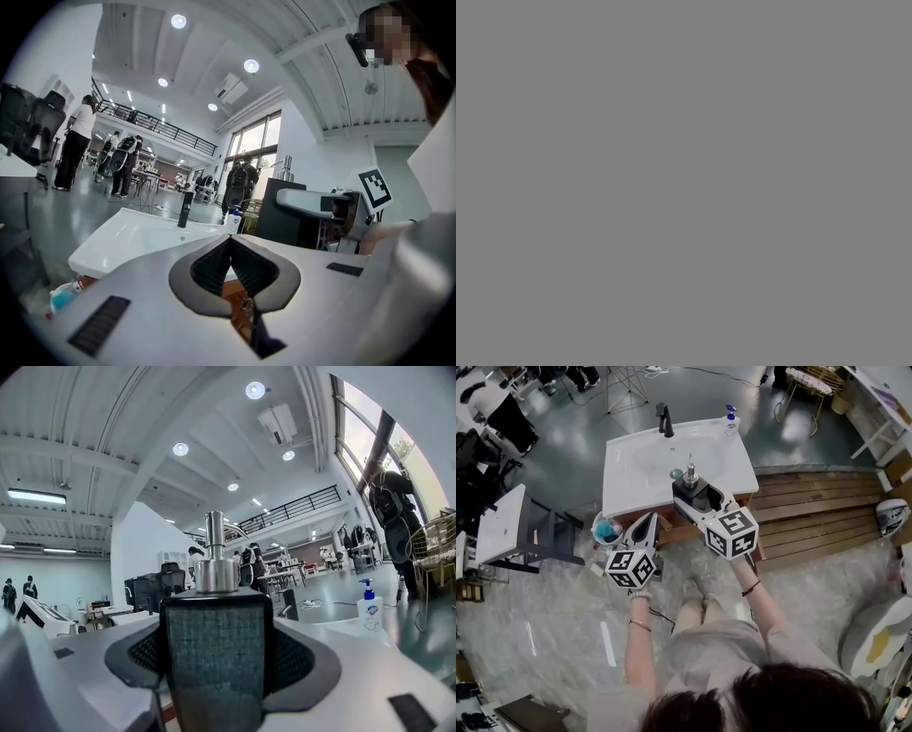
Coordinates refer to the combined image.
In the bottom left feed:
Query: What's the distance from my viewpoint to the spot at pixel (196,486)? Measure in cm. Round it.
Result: Somewhere near 664 centimeters.
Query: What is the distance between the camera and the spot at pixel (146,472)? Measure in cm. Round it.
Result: 151 centimeters or so.
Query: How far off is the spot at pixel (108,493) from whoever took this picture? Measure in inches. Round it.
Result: 72 inches from the camera.
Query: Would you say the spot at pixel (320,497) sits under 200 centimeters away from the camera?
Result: no
